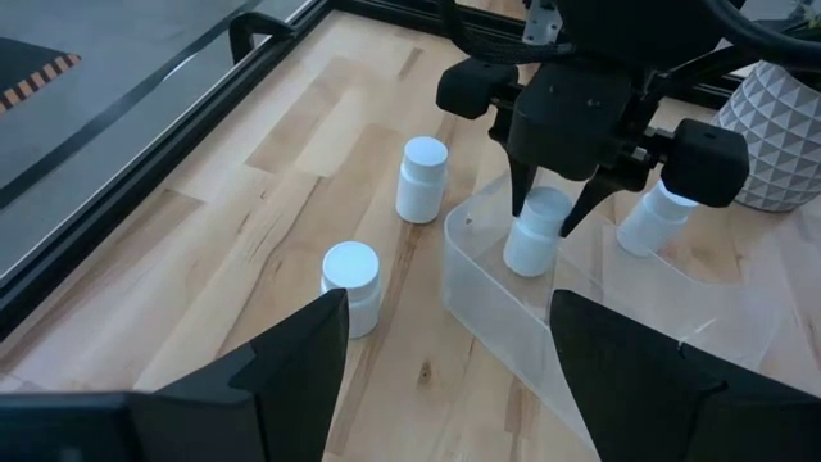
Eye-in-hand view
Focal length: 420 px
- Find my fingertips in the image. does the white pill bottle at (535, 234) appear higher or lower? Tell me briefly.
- In the image, the white pill bottle at (535, 234) appears higher than the fingertips.
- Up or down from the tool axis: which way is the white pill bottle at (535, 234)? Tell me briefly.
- It's down in the gripper's frame.
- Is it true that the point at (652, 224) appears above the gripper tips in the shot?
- Yes.
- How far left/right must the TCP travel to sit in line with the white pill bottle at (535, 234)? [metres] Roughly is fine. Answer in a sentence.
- The side-to-side move that centers the gripper on the white pill bottle at (535, 234) is 0.09 m to the right.
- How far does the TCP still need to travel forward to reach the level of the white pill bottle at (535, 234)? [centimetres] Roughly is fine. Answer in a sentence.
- The forward offset of the white pill bottle at (535, 234) from the gripper's fingertips along the tool axis is 22 cm.
